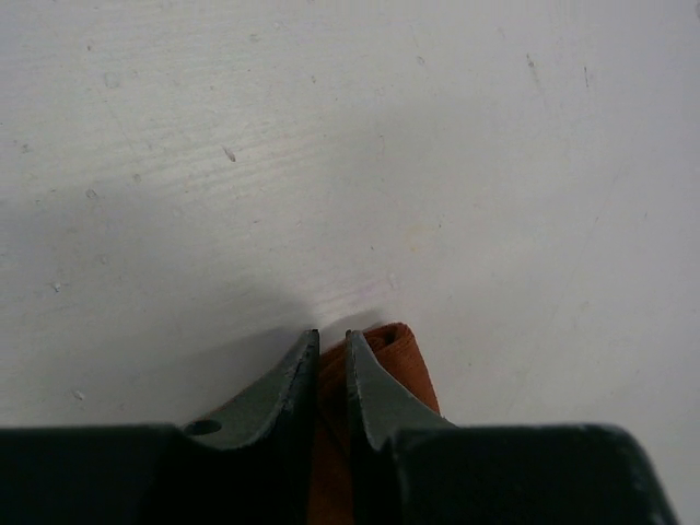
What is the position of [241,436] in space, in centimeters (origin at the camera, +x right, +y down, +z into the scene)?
(-1.8, 2.6, 6.5)

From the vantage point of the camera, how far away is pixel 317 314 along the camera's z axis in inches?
6.52

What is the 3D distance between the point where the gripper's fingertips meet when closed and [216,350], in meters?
0.04

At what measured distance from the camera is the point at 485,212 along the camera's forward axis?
20.1cm

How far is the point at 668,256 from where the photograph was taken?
0.28m

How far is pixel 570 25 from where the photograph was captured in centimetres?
21.6

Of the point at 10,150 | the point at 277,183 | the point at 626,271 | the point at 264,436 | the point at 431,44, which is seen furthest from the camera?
the point at 626,271

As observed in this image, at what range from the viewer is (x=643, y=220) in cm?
26.3

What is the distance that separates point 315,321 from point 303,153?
0.06 meters

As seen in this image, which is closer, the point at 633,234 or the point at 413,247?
the point at 413,247

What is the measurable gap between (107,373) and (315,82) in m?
0.12

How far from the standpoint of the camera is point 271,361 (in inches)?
6.25

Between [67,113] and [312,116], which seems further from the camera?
[312,116]

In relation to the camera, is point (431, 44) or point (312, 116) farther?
point (431, 44)

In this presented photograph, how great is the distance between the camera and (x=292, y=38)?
0.15 m

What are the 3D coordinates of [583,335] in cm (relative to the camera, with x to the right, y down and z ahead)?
(13.1, 4.0, 24.5)

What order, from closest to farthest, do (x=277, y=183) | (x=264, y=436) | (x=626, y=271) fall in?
(x=264, y=436) → (x=277, y=183) → (x=626, y=271)

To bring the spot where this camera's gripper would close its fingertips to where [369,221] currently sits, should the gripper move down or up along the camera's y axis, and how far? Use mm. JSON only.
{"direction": "up", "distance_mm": 42}

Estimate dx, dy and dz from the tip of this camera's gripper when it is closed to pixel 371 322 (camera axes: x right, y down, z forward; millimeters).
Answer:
(14, -1, 29)

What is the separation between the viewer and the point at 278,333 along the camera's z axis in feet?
0.52

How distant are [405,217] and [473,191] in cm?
3.9

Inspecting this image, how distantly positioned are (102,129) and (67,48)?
0.076 ft

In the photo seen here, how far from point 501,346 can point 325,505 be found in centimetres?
11.3

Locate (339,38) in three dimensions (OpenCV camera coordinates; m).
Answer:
(-0.007, -0.085, 0.159)

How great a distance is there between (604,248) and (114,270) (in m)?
0.25

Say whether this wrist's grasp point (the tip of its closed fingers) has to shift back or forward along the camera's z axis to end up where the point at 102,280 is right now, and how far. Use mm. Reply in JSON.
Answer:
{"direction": "back", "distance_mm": 18}

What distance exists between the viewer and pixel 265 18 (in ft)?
0.48
